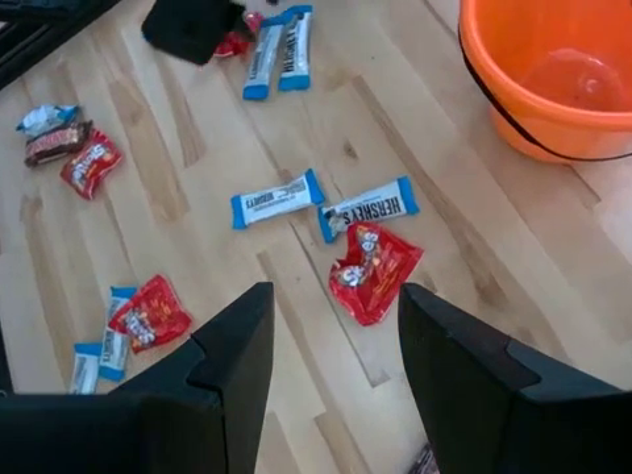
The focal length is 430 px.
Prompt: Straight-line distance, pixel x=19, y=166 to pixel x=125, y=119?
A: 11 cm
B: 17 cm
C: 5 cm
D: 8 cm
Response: B

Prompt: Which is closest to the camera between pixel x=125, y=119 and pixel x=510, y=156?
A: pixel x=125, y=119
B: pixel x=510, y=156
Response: B

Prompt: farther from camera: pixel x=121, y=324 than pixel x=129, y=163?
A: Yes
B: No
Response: B

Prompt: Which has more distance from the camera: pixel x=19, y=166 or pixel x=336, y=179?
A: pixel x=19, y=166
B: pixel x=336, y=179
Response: A

